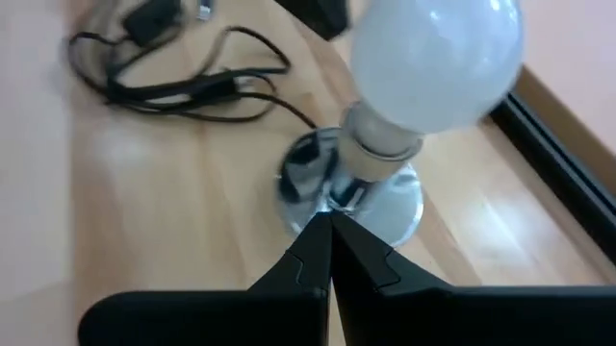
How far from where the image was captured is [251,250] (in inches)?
7.60

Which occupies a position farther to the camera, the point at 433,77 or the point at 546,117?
the point at 546,117

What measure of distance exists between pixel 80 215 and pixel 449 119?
0.210 meters

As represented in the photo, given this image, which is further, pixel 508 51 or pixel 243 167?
pixel 243 167

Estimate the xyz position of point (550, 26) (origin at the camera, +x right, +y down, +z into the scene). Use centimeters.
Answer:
(28.5, -17.1, 36.5)

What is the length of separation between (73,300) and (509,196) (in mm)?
294

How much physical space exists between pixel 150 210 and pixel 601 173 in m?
0.365

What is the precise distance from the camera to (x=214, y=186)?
0.211 metres

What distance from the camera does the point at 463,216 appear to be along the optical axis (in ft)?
0.739

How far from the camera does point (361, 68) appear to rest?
0.122 m

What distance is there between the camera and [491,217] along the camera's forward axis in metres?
0.228

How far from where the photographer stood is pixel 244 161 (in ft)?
0.737

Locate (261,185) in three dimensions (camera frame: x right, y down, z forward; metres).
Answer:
(-0.031, 0.009, 0.216)

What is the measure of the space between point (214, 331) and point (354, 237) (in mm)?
54

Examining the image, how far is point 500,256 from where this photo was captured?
0.213 m

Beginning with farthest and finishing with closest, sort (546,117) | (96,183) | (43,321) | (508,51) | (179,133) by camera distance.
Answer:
(546,117)
(179,133)
(96,183)
(43,321)
(508,51)

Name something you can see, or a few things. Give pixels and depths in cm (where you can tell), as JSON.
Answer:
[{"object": "black cord", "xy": [183, 86]}, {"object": "bulb", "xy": [438, 59], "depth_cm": 10.4}]

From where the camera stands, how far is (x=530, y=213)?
0.234 meters
